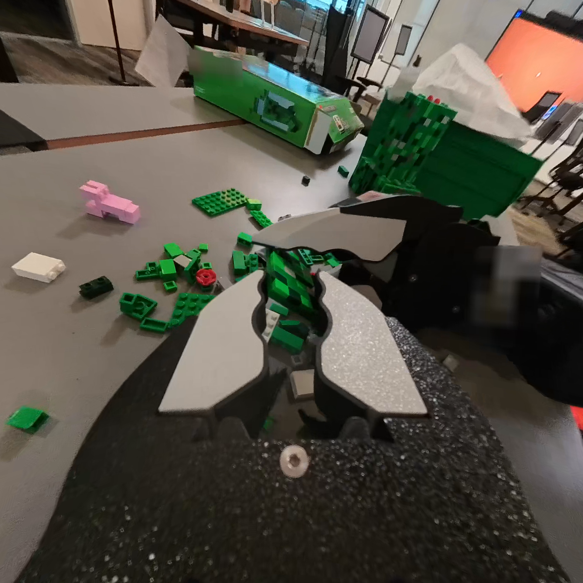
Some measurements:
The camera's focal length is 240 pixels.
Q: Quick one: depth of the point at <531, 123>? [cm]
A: Relative to the camera, the point at <531, 123> sits at a depth of 269.7 cm.
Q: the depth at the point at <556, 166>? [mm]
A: The point at <556, 166> appears at a camera distance of 3567 mm.
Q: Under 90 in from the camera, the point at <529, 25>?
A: No
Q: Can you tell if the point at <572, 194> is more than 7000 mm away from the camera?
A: No
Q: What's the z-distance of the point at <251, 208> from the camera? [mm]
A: The point at <251, 208> is at a depth of 293 mm.
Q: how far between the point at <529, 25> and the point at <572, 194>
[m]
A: In the real scene, the point at <529, 25> and the point at <572, 194> are separated by 2.665 m, point to point.
